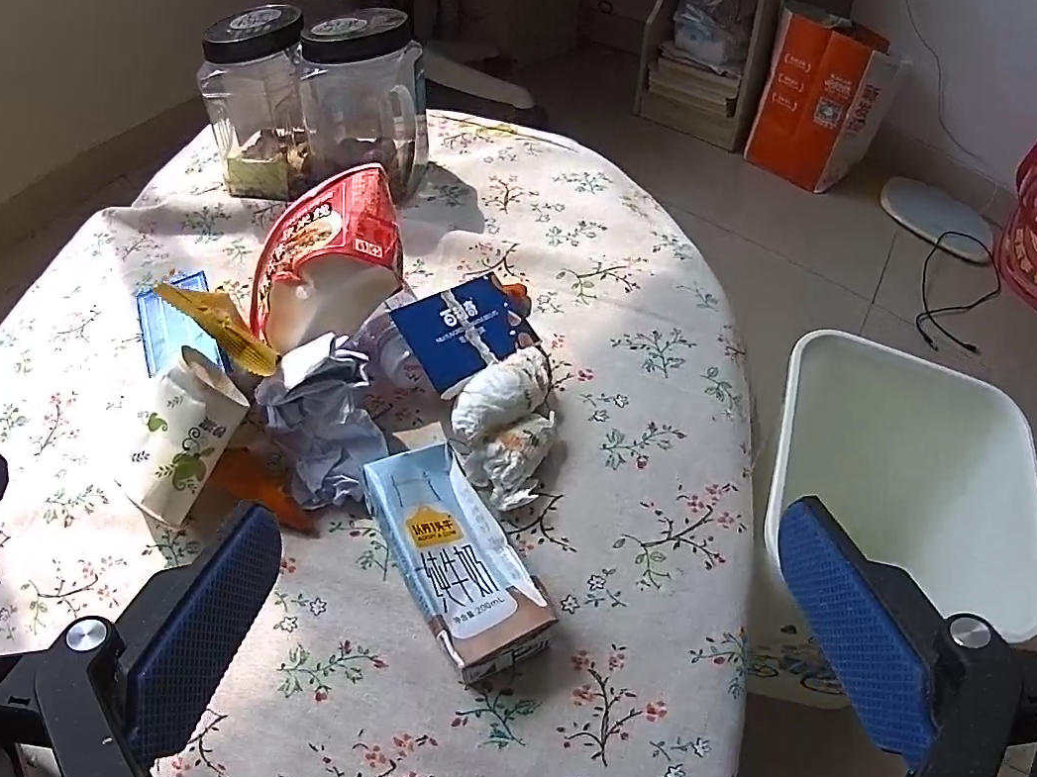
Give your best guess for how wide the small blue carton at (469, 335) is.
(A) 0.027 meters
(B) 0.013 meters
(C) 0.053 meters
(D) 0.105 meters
(C)
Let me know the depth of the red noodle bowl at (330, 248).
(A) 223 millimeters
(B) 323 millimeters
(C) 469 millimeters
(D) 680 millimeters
(B)
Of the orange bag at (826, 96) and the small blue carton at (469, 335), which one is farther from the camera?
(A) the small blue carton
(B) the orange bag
(B)
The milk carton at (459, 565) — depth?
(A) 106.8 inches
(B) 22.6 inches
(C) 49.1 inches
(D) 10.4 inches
(D)
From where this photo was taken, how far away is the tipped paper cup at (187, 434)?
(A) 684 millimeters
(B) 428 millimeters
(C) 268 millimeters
(C)
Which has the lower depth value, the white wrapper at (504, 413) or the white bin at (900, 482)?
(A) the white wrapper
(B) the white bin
(A)
